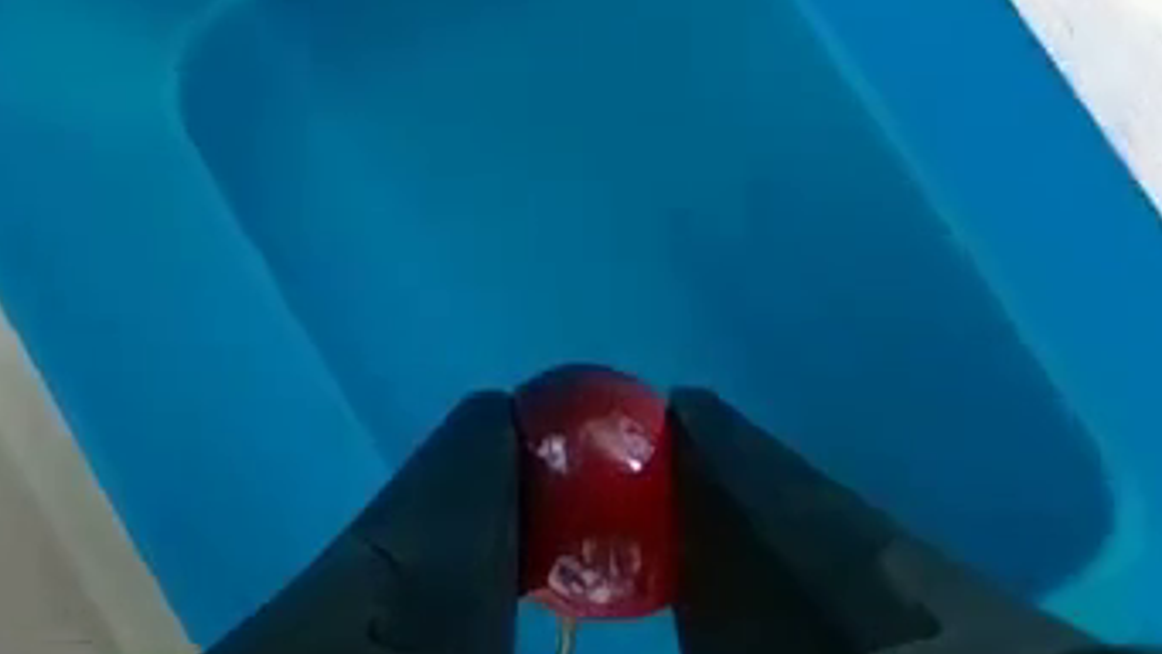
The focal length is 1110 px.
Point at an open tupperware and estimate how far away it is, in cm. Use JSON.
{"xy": [410, 83], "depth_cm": 20.3}
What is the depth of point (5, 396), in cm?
22.4
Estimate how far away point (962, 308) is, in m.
0.184
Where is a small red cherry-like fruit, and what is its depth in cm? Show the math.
Location: (594, 492)
Opposite edges: (593, 365), (603, 617)
Size in pixels = √((603 - 593)² + (617 - 365)²) = 252 px
Real size ≈ 2.3 cm
Depth = focal length × real size / size in pixels = 1110 × 2.3 / 252 = 10.1 cm
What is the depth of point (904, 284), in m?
0.185
